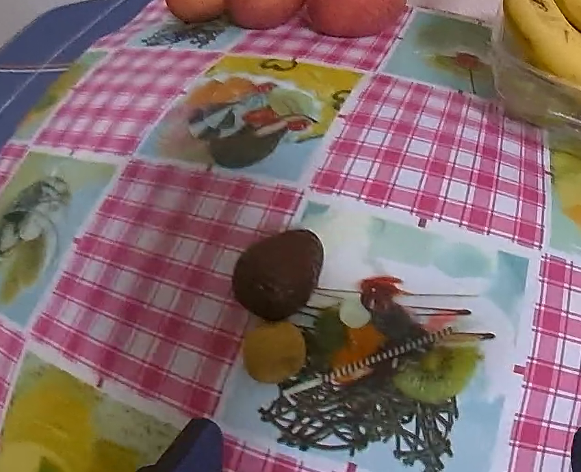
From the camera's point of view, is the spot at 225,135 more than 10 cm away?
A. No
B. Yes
B
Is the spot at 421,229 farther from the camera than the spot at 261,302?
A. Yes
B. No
A
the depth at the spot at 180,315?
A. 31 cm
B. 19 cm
B
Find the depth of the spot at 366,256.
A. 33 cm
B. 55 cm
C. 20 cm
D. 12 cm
C
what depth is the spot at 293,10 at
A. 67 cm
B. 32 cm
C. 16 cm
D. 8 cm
B
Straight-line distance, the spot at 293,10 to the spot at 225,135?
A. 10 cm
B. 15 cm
B
